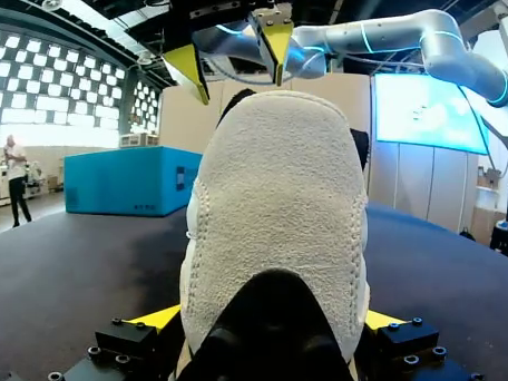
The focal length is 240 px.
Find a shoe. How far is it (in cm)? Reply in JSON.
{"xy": [279, 196], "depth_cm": 8.1}
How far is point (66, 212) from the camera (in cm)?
42.4
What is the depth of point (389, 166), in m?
2.048
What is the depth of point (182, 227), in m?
0.376
